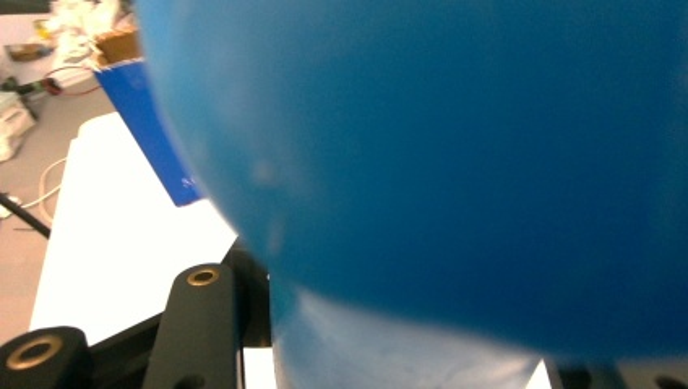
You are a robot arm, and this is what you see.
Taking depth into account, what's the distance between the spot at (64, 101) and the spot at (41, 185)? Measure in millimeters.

901 millimeters

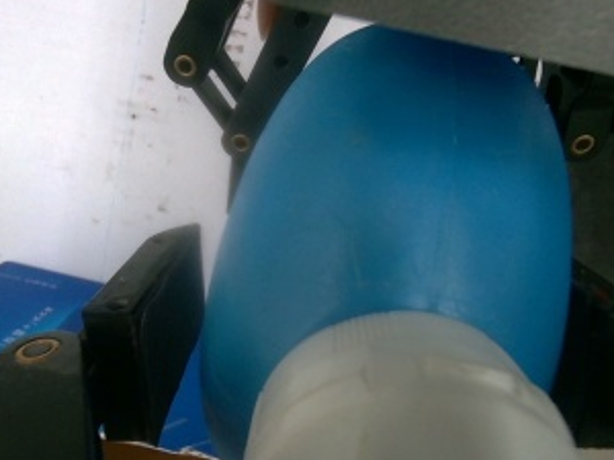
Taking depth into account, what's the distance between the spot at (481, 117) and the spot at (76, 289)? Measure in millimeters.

366 millimeters

